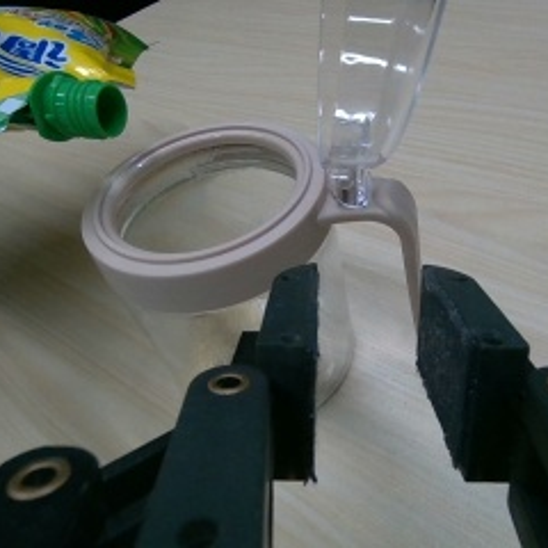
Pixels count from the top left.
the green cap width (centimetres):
1.6
